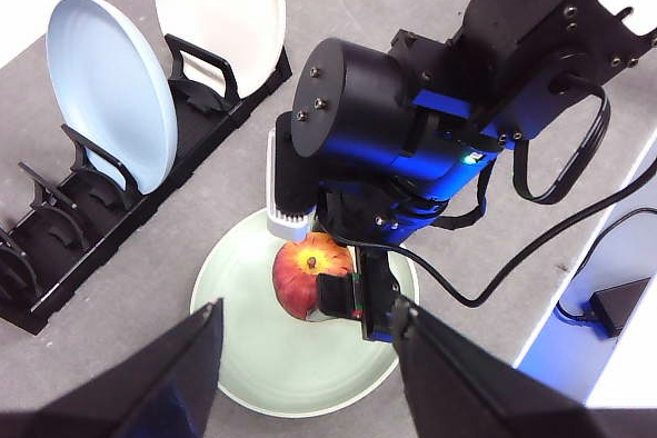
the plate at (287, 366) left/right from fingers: left 1.9 cm
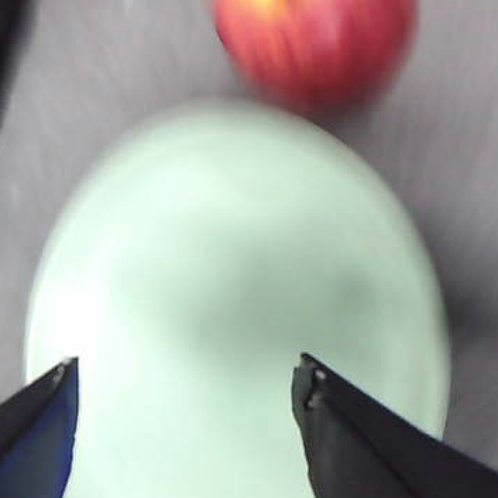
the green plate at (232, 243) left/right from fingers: right 2.0 cm
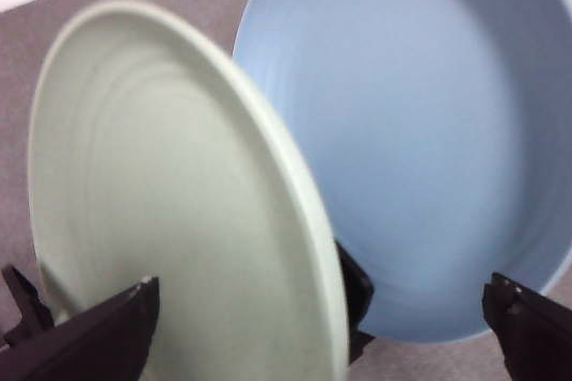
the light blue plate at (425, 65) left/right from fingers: right 4.6 cm
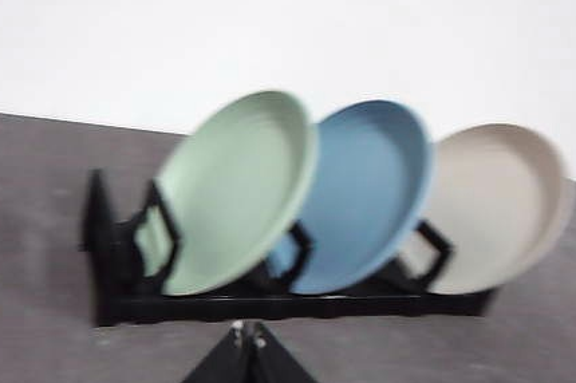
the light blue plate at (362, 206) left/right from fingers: right 10.5 cm
